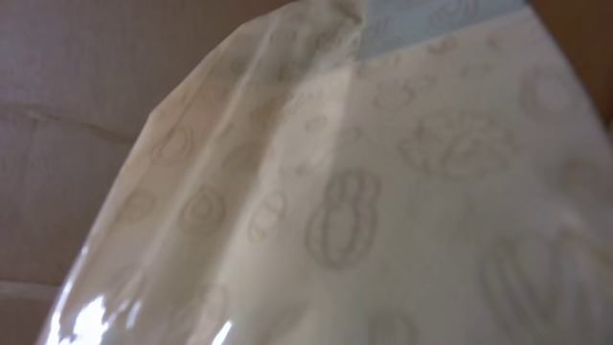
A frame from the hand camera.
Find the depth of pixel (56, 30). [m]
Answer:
Approximately 0.208 metres.
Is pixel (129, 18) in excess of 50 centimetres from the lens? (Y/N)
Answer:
N
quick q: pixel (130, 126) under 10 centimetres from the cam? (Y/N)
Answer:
N
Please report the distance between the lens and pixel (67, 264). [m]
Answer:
Its depth is about 0.248 metres.
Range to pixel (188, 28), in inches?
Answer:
Its depth is about 8.4 inches.
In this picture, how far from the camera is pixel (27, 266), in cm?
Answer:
That's 24.7 centimetres.
